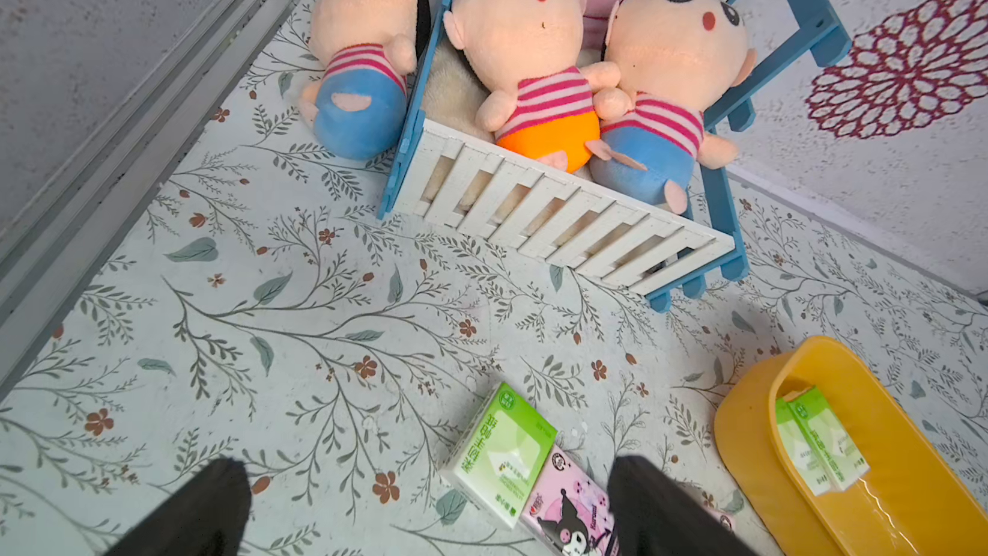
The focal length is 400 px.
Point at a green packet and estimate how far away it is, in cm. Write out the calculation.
Position in the image: (497, 459)
Edges: (473, 500), (536, 411)
Size in the image = √((536 − 473)² + (500 − 411)²) = 109 px
True size ≈ 7.1 cm
Distance = focal length × true size / size in the image = 400 × 7.1 / 109 = 26.1 cm
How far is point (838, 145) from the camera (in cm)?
52.8
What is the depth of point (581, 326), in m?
0.366
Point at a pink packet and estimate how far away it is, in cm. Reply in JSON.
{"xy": [565, 514], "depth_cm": 27.3}
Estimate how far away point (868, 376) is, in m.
0.383
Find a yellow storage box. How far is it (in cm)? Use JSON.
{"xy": [894, 544], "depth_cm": 37.3}
